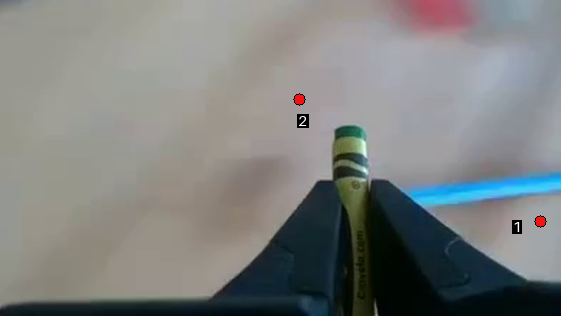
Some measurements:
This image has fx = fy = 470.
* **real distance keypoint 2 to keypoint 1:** 11.5 centimeters
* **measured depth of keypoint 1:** 19.4 centimeters
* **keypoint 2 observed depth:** 18.7 centimeters
